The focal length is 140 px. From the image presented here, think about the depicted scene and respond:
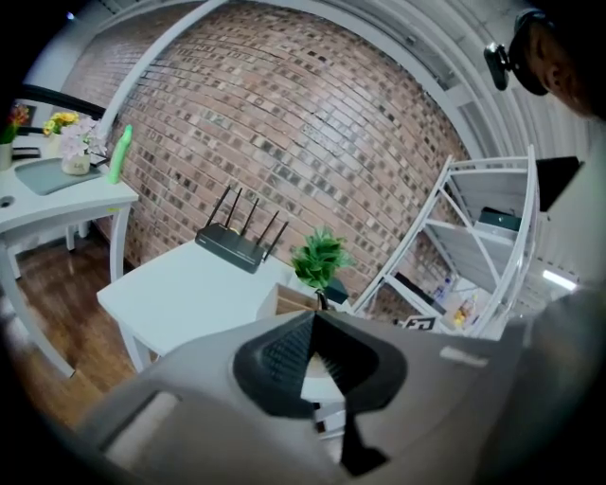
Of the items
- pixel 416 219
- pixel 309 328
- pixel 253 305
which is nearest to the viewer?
pixel 309 328

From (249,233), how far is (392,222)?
802 mm

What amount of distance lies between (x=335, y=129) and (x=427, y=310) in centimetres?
94.2

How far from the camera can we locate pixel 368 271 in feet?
2.74

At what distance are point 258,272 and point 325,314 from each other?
47.3 cm

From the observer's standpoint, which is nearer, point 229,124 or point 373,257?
point 229,124

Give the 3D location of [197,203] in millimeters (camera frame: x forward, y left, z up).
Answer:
(609, 554, 196)

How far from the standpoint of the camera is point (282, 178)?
2.096 feet

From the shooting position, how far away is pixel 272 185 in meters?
0.64

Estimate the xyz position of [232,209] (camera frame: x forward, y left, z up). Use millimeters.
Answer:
(574, 323, 139)

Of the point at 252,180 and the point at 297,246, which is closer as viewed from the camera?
the point at 252,180

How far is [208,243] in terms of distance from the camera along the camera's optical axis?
1.393 feet

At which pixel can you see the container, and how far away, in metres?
[286, 300], 0.289 metres

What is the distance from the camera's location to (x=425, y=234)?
819mm

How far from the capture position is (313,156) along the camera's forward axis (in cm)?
62.8

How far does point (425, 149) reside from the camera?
2.189ft

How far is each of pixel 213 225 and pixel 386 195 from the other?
87.2 cm

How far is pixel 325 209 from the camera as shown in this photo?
0.70 meters
